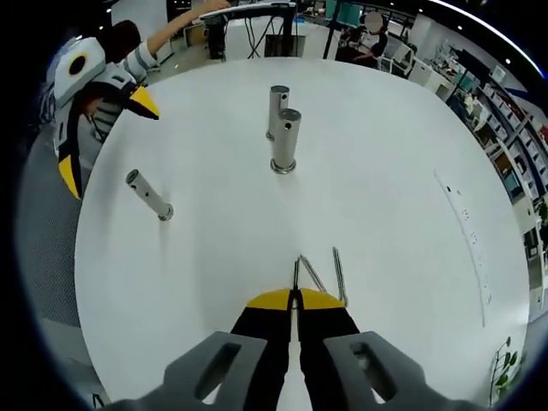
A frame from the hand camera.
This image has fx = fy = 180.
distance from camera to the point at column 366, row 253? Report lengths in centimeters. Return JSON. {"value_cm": 15.6}
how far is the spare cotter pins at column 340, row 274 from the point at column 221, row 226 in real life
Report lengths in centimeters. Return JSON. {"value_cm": 11.3}
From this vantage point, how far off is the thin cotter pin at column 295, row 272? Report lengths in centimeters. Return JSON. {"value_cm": 14.3}
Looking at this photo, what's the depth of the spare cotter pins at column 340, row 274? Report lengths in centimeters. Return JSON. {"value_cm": 14.5}
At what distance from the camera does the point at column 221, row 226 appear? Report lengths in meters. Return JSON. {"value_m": 0.156}
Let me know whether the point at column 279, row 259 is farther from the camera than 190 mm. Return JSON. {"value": false}
